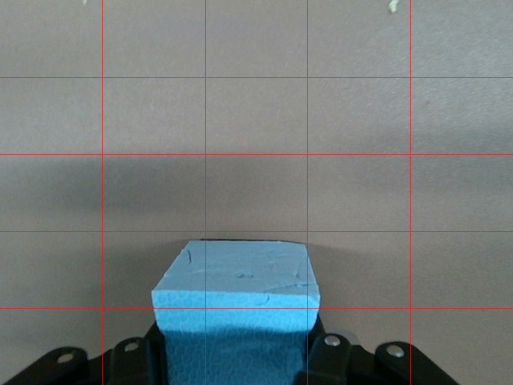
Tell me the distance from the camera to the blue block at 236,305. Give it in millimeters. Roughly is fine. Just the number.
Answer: 121
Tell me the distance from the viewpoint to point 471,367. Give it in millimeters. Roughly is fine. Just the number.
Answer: 172
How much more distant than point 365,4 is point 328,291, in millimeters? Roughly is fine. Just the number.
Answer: 25
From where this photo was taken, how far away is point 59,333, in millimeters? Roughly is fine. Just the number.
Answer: 197
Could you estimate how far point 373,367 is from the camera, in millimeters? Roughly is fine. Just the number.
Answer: 108
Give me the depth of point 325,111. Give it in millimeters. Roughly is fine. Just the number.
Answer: 159
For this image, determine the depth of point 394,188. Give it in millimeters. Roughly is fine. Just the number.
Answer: 162
